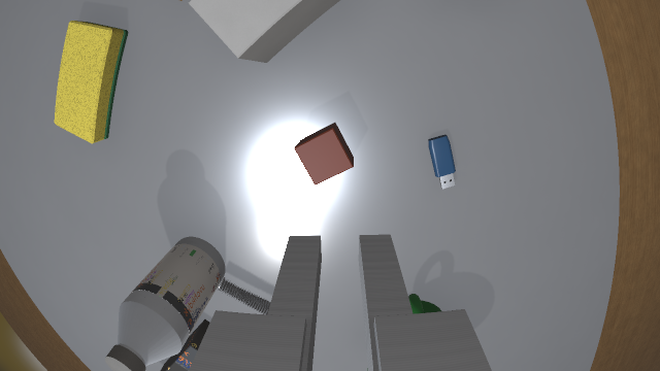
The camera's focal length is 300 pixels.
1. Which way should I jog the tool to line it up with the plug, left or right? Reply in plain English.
Measured against the claw, the plug lies right.
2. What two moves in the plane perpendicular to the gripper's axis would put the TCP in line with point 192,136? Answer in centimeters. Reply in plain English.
The horizontal and vertical correction to target point 192,136 is 13.0cm to the left and 0.6cm up.
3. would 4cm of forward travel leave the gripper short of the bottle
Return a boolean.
true
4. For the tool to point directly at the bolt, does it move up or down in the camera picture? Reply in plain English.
Pointing the TCP at the bolt means moving it in the image down.
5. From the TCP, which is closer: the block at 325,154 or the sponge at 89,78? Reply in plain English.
Of the sponge at 89,78 and the block at 325,154, the fingertips are closer to the block.
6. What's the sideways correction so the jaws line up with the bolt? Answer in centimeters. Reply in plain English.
In the left-right direction, the bolt is displaced from the claw by 9.1cm to the left.
